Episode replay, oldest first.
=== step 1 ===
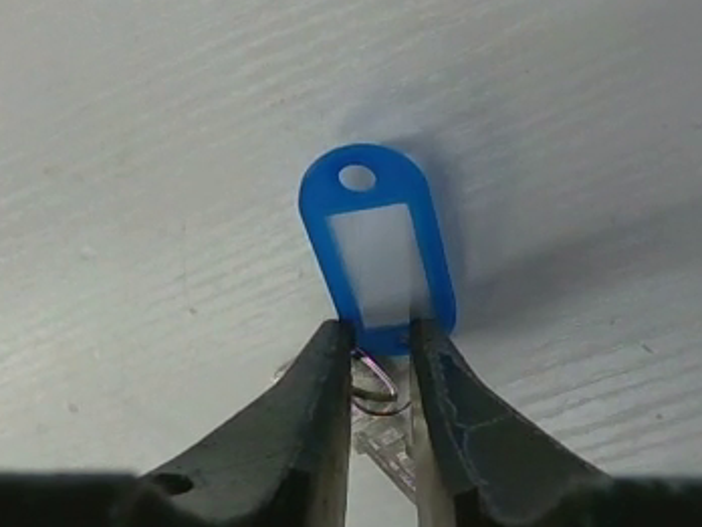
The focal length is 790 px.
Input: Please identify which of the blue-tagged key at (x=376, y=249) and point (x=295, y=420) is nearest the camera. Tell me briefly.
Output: Should be point (x=295, y=420).
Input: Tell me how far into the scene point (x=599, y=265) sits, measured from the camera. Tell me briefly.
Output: About 14.0 cm.
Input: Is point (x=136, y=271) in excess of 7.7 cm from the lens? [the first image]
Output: Yes.
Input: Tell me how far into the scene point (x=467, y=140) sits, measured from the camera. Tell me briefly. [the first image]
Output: I'd say 13.7 cm.
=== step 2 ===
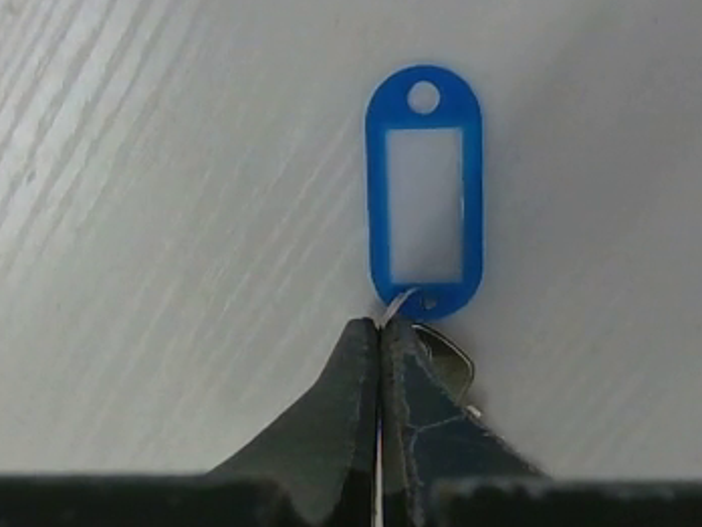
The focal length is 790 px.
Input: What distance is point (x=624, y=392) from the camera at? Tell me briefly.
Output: Approximately 16.2 cm.
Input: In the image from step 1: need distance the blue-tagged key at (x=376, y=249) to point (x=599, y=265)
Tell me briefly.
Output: It comes to 4.1 cm.
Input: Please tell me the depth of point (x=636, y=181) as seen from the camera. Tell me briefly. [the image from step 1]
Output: It's about 13.3 cm away.
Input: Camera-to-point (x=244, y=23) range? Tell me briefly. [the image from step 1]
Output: Depth: 13.6 cm.
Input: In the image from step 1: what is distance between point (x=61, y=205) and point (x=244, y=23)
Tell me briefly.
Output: Roughly 5.3 cm.
